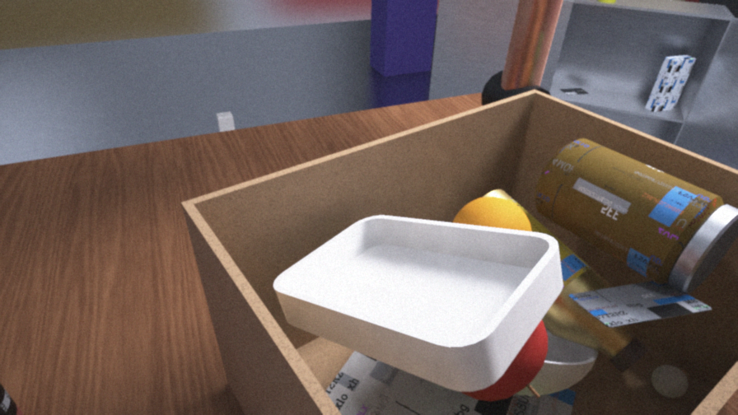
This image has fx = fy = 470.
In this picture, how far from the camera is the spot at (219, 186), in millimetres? 752 millimetres.
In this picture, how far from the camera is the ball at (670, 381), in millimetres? 446 millimetres.
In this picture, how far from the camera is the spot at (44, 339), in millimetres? 504 millimetres.
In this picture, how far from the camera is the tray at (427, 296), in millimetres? 325 millimetres.
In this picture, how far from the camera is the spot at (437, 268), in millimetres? 355 millimetres.
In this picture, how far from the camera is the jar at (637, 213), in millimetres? 369 millimetres.
